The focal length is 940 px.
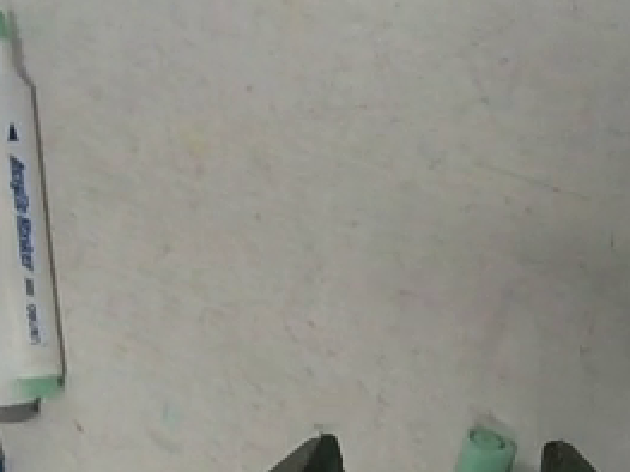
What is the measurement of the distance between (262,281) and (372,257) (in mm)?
36

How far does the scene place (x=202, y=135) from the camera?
0.852 ft

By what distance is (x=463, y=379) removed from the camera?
0.726ft

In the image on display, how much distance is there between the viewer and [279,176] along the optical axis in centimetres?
24.6

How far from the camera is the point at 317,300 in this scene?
0.801ft

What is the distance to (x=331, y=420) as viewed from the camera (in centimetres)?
24.7

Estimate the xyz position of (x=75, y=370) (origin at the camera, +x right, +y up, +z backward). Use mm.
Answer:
(-73, -42, -304)

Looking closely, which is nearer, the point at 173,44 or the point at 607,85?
the point at 607,85

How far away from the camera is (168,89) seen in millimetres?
264

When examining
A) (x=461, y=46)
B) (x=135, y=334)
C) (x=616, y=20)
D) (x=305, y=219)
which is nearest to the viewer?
(x=616, y=20)

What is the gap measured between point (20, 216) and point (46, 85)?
0.127 feet

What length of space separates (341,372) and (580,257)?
73 mm

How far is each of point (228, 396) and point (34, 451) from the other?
0.091 meters

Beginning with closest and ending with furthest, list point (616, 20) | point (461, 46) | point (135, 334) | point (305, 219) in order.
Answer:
1. point (616, 20)
2. point (461, 46)
3. point (305, 219)
4. point (135, 334)

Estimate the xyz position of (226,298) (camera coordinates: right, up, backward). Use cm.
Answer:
(-2.3, -1.7, -26.3)

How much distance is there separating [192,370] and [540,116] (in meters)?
0.127

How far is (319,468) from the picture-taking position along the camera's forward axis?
134mm

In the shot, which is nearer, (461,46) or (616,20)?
(616,20)

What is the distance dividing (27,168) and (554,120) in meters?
0.163

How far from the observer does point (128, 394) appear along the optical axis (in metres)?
0.291

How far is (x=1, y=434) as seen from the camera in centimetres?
33.2

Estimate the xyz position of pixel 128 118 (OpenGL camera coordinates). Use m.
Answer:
(-0.050, 0.031, -0.274)

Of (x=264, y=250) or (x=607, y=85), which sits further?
(x=264, y=250)
